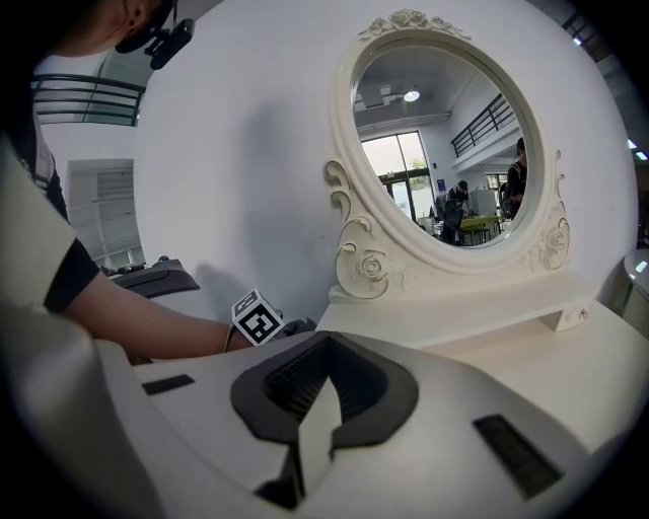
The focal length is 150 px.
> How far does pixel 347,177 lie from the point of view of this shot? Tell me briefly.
The z-distance from the camera to pixel 347,177 is 27.9 centimeters.
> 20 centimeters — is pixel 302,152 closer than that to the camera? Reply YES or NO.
NO
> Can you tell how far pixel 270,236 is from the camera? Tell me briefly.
Looking through the camera, pixel 270,236 is about 41.7 centimeters away.
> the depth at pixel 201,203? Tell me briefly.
From where the picture was taken, pixel 201,203 is about 46.8 centimeters away.
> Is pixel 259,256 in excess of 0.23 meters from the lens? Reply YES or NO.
YES
